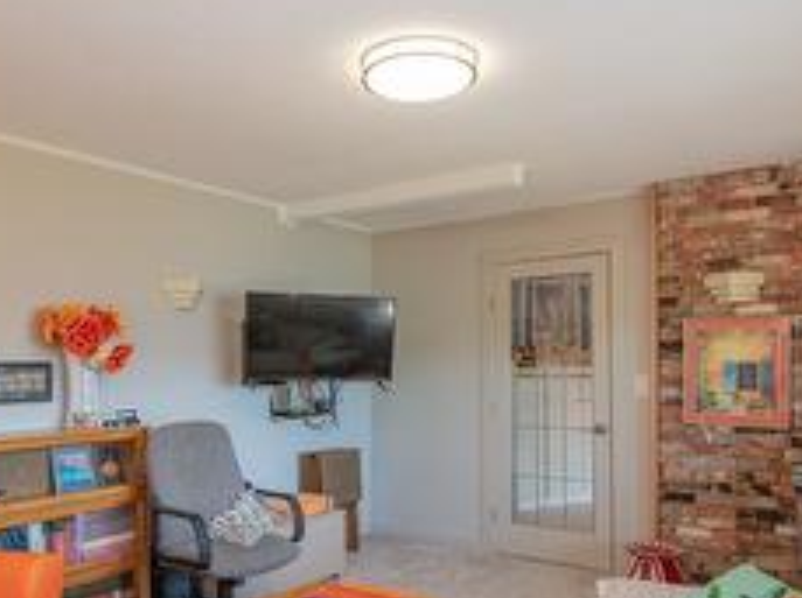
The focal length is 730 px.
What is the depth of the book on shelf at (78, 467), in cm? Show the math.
Edge pixels: (75, 445), (75, 492)
True size: about 22.0 cm
Size in pixels = 492 - 445 = 47 px
Depth = focal length * true size / size in pixels = 730 * 22.0 / 47 = 341.7 cm
